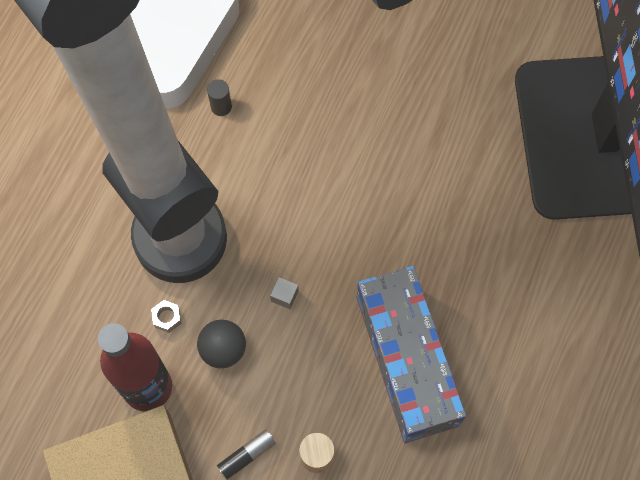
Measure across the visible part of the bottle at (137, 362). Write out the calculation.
Real size ≈ 5.7 cm
Endpoints: (108, 380), (155, 352)
Size in the image = √((155 − 108)² + (380 − 352)²) = 55 px
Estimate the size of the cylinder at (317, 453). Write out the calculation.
Real size ≈ 4.3 cm
Endpoints: (317, 433), (317, 472)
Size in the image = 472 − 433 = 39 px
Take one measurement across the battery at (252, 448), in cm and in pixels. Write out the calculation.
Real size ≈ 6.9 cm
Endpoints: (222, 472), (271, 435)
Size in the image = √((271 − 222)² + (472 − 435)²) = 61 px
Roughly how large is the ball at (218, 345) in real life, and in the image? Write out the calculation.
Real size ≈ 5.7 cm
Endpoints: (204, 361), (238, 326)
Size in the image = √((238 − 204)² + (361 − 326)²) = 49 px
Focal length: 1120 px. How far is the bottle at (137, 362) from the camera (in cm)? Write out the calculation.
Distance = focal length × real size / size in the image = 1120 × 5.7 / 55 = 116.1 cm
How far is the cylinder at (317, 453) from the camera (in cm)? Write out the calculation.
Distance = focal length × real size / size in the image = 1120 × 4.3 / 39 = 123.5 cm
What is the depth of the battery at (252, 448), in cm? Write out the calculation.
Distance = focal length × real size / size in the image = 1120 × 6.9 / 61 = 126.7 cm
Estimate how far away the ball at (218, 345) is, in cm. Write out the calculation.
Distance = focal length × real size / size in the image = 1120 × 5.7 / 49 = 130.3 cm
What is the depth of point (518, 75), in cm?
146.1
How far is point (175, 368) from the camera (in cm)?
134.3
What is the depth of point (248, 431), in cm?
131.8
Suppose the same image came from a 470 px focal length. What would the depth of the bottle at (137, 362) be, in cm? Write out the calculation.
Distance = focal length × real size / size in the image = 470 × 5.7 / 55 = 48.7 cm
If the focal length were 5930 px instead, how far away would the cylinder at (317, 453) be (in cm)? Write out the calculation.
Distance = focal length × real size / size in the image = 5930 × 4.3 / 39 = 653.8 cm
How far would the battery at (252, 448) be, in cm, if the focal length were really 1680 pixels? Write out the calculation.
Distance = focal length × real size / size in the image = 1680 × 6.9 / 61 = 190.0 cm
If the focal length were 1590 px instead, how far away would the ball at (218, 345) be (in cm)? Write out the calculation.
Distance = focal length × real size / size in the image = 1590 × 5.7 / 49 = 185.0 cm
